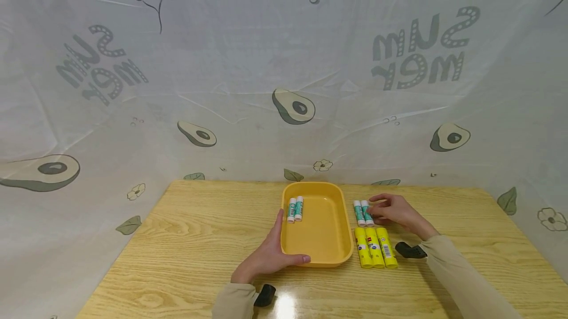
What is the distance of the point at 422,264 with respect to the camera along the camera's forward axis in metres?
0.463

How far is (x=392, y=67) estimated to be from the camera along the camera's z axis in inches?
14.94

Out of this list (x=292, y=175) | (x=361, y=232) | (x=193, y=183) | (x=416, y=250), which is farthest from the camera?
(x=193, y=183)

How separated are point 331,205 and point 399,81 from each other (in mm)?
381

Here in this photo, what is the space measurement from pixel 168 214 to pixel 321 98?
554mm

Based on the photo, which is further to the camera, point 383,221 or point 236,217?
point 236,217

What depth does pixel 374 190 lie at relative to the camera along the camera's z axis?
2.039 feet

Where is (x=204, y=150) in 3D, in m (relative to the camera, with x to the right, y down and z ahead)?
(-0.219, -0.025, 0.615)

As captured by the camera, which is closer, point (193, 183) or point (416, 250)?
point (416, 250)

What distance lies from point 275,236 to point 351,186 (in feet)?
0.998

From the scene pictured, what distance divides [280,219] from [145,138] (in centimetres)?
44.4

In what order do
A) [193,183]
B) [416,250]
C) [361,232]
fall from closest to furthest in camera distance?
[416,250] → [361,232] → [193,183]

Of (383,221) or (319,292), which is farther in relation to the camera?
(383,221)

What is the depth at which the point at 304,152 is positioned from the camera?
0.564m

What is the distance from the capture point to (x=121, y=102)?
48.6cm

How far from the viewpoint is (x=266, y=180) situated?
0.690m

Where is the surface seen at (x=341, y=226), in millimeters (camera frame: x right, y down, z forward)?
(158, 193, 540)

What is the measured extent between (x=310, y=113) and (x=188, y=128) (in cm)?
32.1

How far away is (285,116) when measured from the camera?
47.9 cm

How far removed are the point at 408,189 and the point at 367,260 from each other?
0.931ft

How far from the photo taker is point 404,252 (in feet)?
1.413

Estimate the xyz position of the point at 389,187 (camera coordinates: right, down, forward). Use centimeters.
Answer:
(32.8, 9.6, 63.4)

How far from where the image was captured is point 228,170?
0.669 meters
